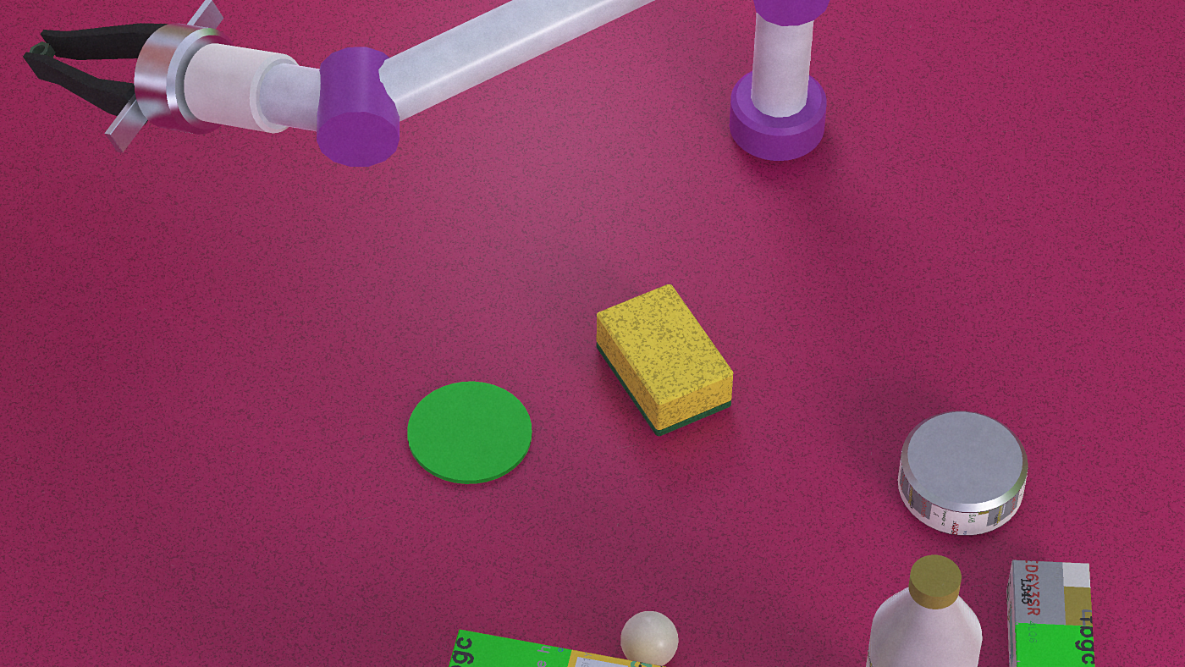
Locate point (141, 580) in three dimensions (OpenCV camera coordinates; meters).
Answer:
(-0.298, 0.163, 2.110)

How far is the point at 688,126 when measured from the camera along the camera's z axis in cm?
237.0

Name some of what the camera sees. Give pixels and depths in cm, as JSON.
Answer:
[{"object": "sponge", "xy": [664, 360], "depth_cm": 218.1}, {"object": "coaster", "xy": [469, 432], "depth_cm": 218.3}]

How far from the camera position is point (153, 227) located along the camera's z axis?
230.4 cm

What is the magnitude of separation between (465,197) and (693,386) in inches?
10.34

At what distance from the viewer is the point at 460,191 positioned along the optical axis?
2328 millimetres

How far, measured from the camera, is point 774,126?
2323mm

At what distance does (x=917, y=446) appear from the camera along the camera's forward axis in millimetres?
2140

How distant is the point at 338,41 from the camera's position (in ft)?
7.948

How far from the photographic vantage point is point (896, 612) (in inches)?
74.78

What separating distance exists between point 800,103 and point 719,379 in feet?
0.852

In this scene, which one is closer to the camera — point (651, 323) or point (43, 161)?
point (651, 323)

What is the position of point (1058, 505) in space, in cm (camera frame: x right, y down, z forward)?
(31.5, 11.6, 215.3)

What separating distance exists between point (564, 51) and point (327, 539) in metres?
0.480

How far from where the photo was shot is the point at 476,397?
86.73 inches

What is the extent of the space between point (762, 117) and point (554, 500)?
1.167ft

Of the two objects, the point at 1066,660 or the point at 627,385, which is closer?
the point at 1066,660

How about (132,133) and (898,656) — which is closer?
(898,656)
